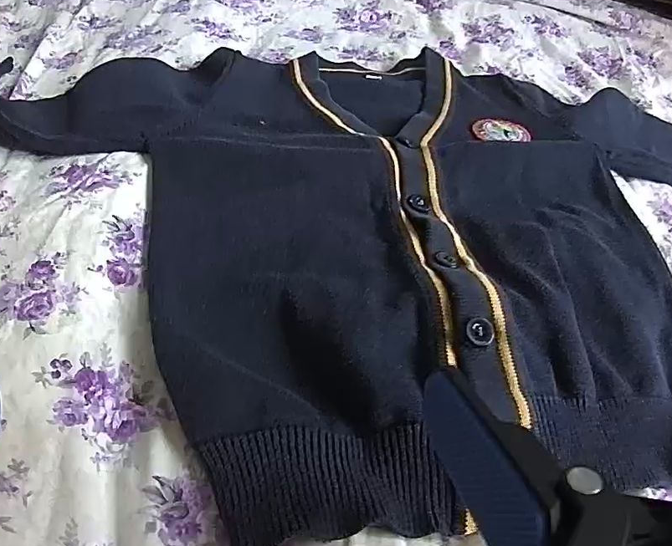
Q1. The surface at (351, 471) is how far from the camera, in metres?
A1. The surface at (351, 471) sits about 0.204 m away.

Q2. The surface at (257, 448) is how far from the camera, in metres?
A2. The surface at (257, 448) sits about 0.201 m away.

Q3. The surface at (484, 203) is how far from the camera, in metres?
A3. The surface at (484, 203) sits about 0.328 m away.

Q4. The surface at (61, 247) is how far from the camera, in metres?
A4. The surface at (61, 247) sits about 0.262 m away.

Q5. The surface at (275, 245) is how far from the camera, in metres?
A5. The surface at (275, 245) sits about 0.288 m away.

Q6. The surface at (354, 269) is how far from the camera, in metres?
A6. The surface at (354, 269) sits about 0.280 m away.

